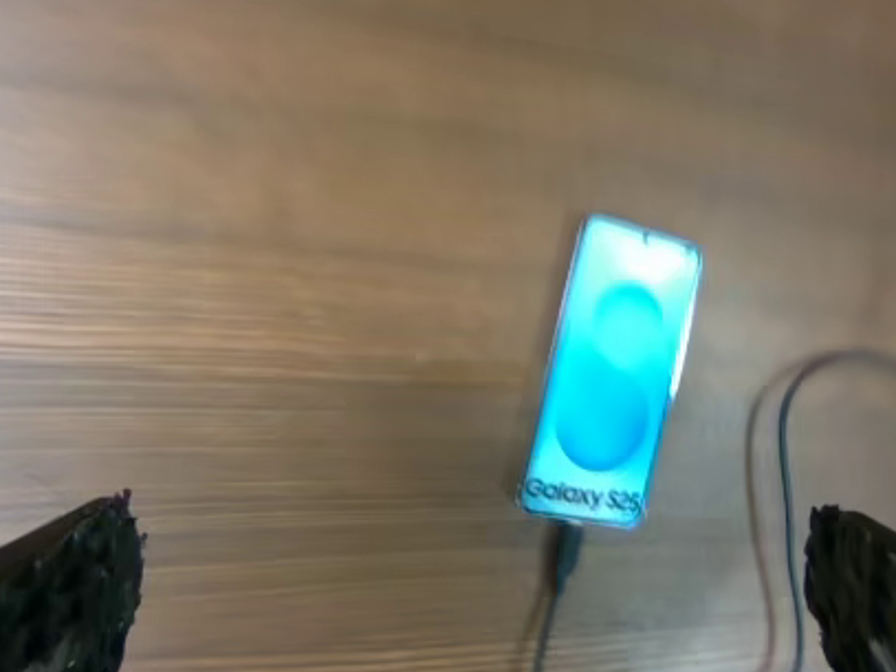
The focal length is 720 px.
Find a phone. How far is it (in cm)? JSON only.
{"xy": [635, 269], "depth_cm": 35.1}
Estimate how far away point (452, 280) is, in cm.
32.7
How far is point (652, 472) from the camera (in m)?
0.363
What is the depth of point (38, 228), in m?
0.268
